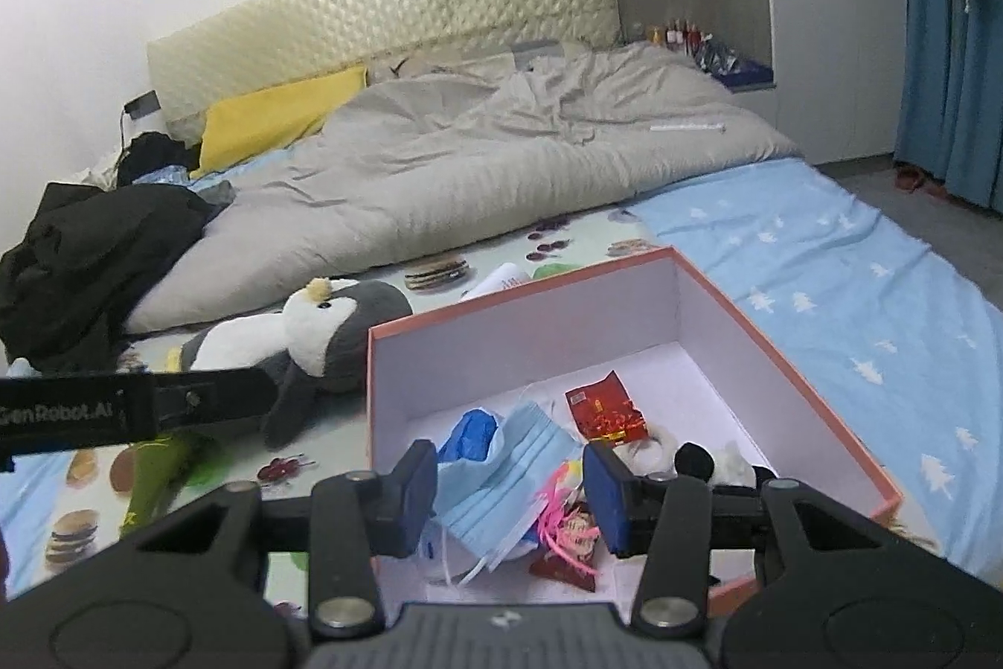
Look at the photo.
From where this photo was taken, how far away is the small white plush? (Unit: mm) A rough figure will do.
376 mm

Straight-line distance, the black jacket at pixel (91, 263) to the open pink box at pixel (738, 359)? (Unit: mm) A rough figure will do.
987 mm

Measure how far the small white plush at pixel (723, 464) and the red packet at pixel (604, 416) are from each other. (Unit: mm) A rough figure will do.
133 mm

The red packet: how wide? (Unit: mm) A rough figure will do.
55 mm

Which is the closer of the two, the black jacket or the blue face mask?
The blue face mask

